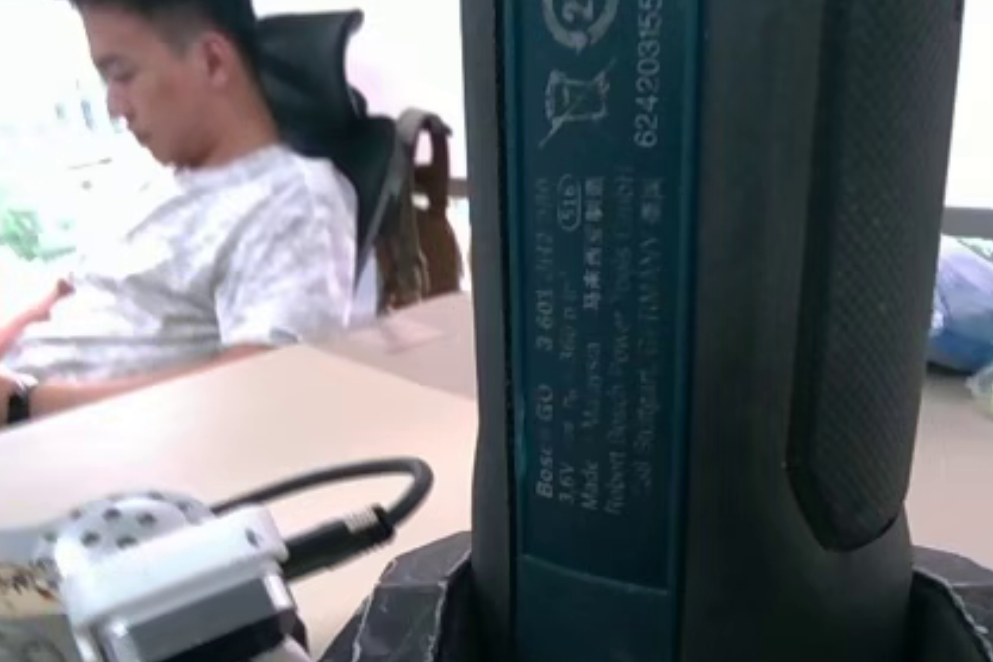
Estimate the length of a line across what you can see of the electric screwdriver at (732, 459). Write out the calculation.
True size ~ 3.2 cm
Opposite edges: (477, 459), (910, 459)
Size in the image = 910 - 477 = 433 px
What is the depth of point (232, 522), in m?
0.211
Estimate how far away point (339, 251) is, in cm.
125.8
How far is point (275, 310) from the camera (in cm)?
115.0
